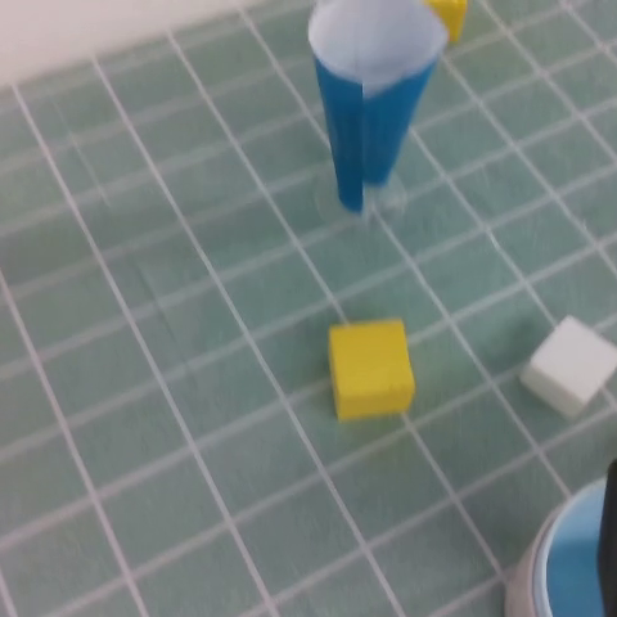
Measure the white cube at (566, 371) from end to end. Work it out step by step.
Physical size ≈ 4.4 cm
Opposite edges: (543, 401), (597, 333)
Size in pixels = √((597 - 543)² + (401 - 333)²) = 87 px
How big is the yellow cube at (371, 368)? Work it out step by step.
Physical size ≈ 4.7 cm
Opposite edges: (365, 323), (378, 414)
Size in pixels = √((378 - 365)² + (414 - 323)²) = 92 px
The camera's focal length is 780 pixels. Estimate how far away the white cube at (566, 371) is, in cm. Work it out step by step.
Depth = focal length × physical size / size in pixels = 780 × 4.4 / 87 = 39.4 cm
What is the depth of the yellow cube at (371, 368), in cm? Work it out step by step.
Depth = focal length × physical size / size in pixels = 780 × 4.7 / 92 = 39.8 cm
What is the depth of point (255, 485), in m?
0.379
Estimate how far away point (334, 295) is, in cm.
43.2
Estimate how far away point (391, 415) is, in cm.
40.0
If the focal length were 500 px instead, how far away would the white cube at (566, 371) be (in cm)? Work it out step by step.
Depth = focal length × physical size / size in pixels = 500 × 4.4 / 87 = 25.3 cm
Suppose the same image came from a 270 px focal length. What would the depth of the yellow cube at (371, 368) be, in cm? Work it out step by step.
Depth = focal length × physical size / size in pixels = 270 × 4.7 / 92 = 13.8 cm
